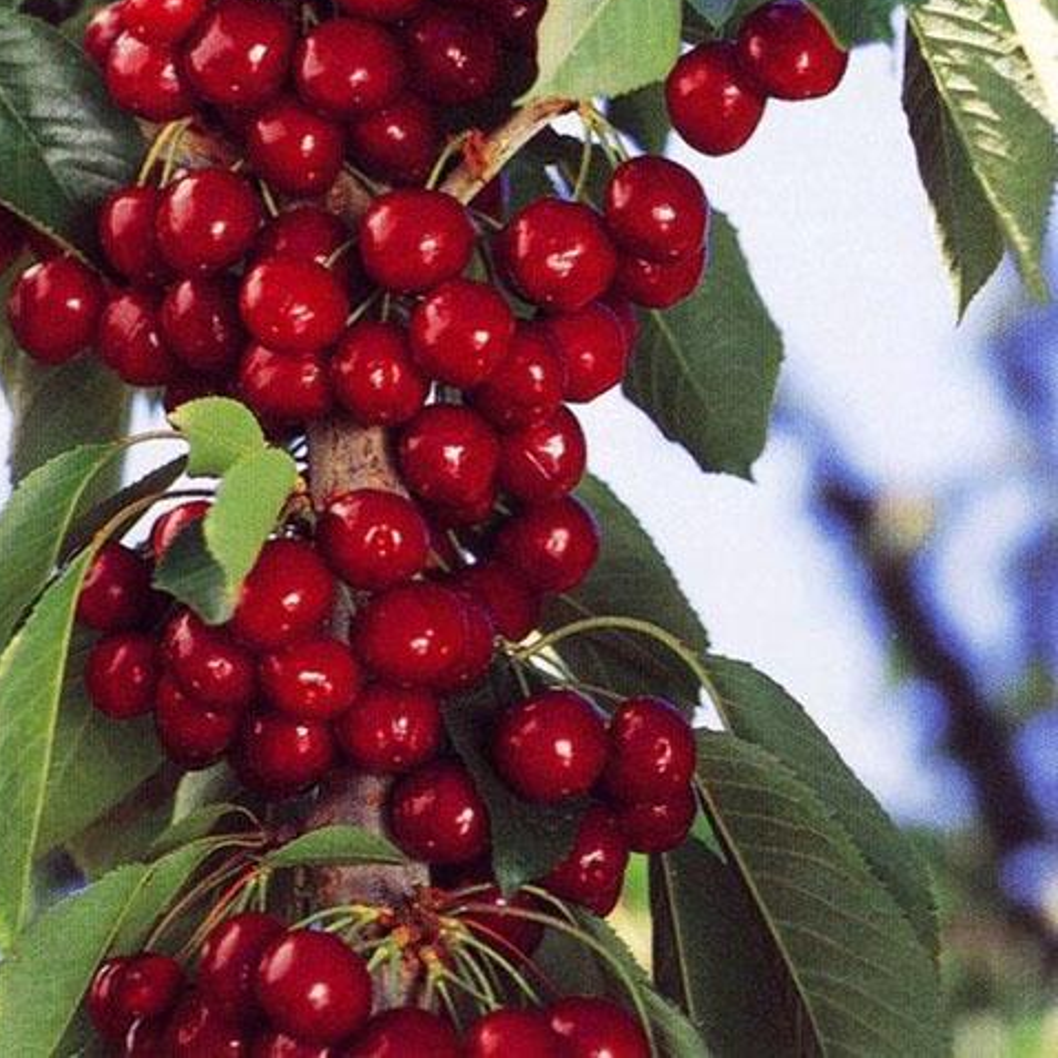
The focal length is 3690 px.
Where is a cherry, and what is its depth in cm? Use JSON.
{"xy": [556, 255], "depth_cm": 75.7}
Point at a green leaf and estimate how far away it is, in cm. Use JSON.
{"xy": [711, 364], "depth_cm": 88.4}
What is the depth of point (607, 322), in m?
0.78
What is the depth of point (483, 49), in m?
0.77
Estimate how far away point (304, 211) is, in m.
0.78
